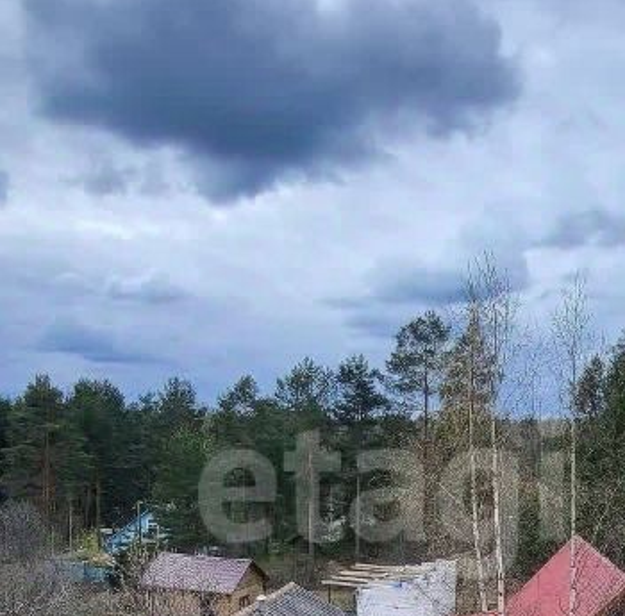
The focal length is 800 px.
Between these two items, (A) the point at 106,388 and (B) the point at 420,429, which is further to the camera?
(A) the point at 106,388

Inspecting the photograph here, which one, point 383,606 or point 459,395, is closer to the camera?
point 459,395

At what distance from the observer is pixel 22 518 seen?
39192 mm

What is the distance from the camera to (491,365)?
1314cm

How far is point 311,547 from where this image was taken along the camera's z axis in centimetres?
3822

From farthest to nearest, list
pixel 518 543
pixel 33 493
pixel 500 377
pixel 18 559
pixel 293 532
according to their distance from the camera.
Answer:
pixel 33 493
pixel 293 532
pixel 18 559
pixel 518 543
pixel 500 377

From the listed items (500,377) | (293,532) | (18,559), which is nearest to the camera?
(500,377)

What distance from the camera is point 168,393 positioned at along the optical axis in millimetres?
58296

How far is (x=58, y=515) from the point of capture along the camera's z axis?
47.5 m

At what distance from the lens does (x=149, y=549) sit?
2277cm

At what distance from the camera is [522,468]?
17.4m

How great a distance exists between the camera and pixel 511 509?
702 inches

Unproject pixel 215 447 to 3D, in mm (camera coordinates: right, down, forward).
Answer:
(-4697, 6932, 40861)

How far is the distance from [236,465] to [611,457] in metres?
23.2

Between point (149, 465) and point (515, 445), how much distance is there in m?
42.0

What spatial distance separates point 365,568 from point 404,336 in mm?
10634

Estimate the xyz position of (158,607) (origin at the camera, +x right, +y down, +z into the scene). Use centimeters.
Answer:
(-308, 611, 1701)

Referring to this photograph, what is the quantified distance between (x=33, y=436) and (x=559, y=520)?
1307 inches

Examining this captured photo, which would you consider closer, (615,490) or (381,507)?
(615,490)

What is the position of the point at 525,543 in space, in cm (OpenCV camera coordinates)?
(635, 699, 2362)

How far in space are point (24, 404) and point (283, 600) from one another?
100ft

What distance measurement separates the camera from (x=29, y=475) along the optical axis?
46331 millimetres

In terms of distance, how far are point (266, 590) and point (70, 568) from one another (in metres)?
8.28
